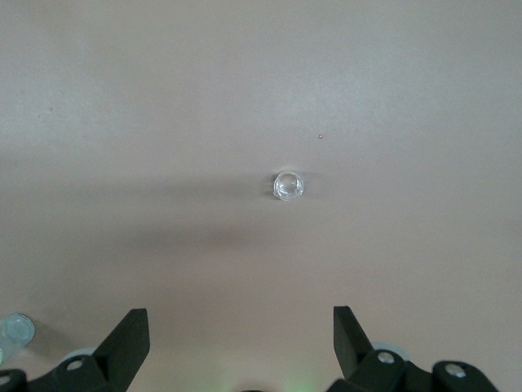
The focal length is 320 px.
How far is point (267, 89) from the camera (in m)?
0.566
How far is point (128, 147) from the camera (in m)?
0.595
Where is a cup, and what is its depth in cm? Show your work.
Pixel: (289, 185)
Opposite edges: (273, 185), (303, 185)
Size in pixels = 303 - 273 = 30 px
Real size ≈ 5.7 cm
Distance = focal length × real size / size in pixels = 320 × 5.7 / 30 = 60.8 cm
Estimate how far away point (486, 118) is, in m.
0.562
